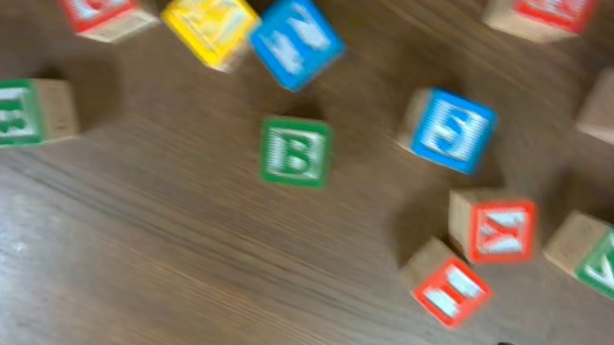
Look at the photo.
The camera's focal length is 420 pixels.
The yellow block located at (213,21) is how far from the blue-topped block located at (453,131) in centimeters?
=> 11.8
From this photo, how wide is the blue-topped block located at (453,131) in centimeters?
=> 3.3
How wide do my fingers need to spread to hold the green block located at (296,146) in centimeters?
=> 3.2
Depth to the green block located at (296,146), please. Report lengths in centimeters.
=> 19.6
